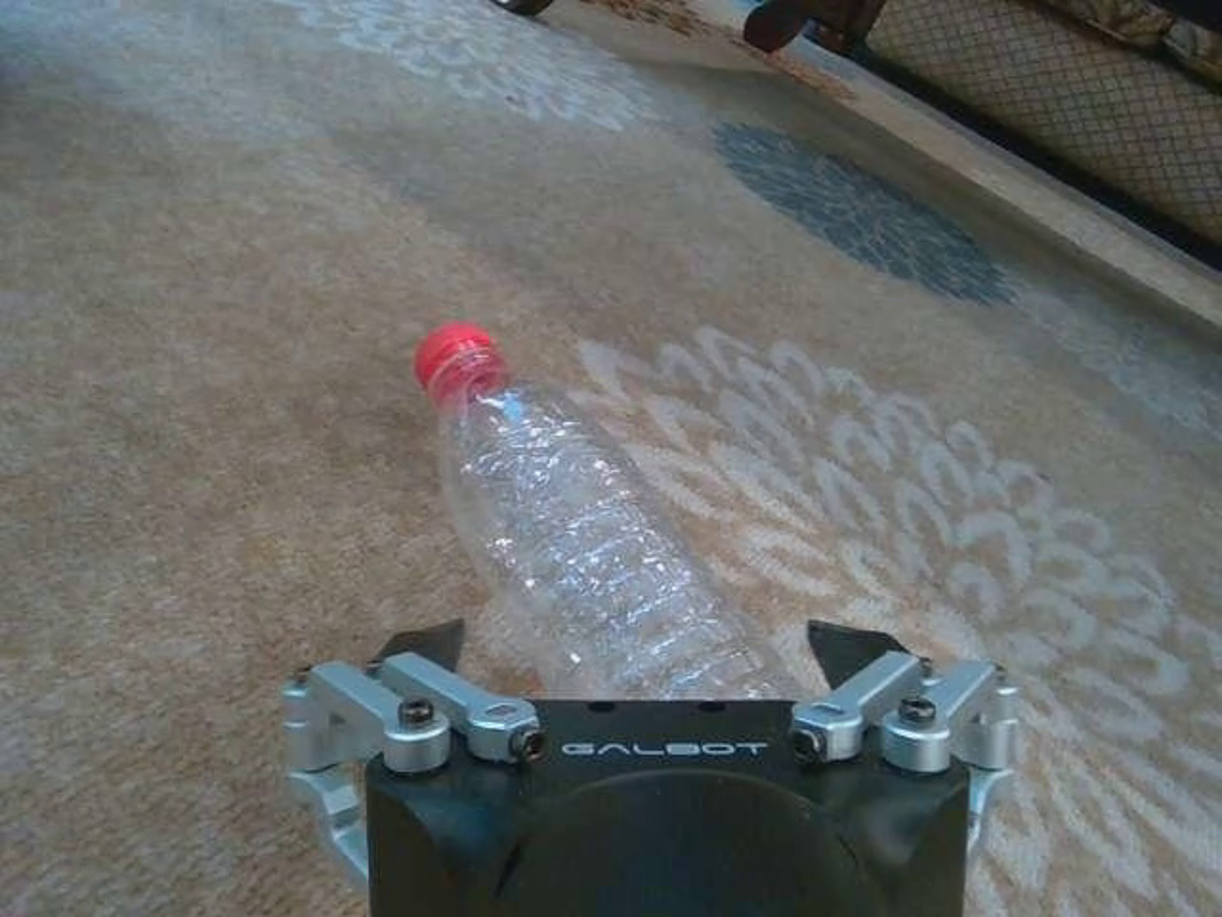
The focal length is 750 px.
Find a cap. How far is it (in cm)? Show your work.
Position in the image: (451, 339)
Endpoints: (415, 368), (483, 329)
Size in pixels = √((483 - 415)² + (368 - 329)²) = 78 px
Physical size ≈ 3.0 cm
Depth = focal length × physical size / size in pixels = 750 × 3.0 / 78 = 28.8 cm
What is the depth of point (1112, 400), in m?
0.666
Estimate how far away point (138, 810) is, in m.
0.175
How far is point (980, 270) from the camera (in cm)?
82.1
